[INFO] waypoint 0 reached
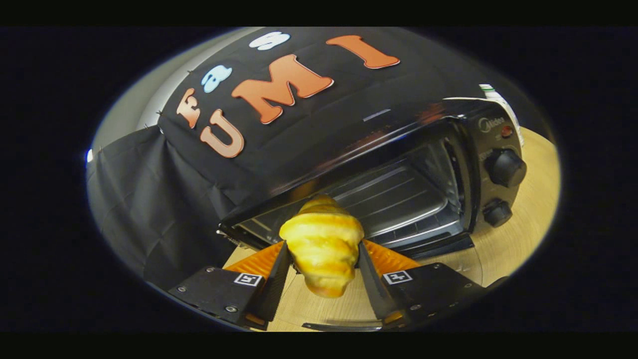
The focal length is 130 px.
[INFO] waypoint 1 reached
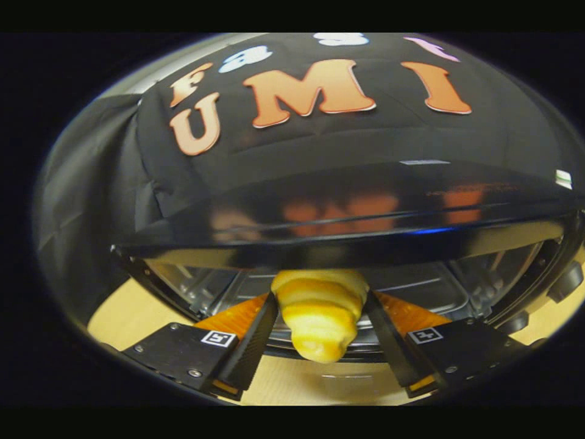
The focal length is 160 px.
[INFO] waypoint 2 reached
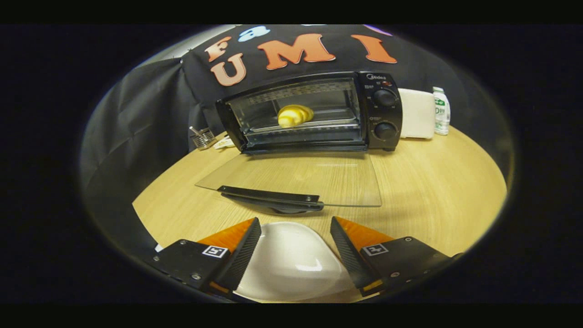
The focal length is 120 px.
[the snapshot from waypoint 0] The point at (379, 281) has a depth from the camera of 61 mm.
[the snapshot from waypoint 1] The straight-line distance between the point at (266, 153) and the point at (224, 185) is 203 mm.
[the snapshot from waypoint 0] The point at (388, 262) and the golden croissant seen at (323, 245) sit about 57 mm from each other.
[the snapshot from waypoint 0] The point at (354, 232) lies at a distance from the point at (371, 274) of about 46 mm.
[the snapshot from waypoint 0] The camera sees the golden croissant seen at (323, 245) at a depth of 101 mm.
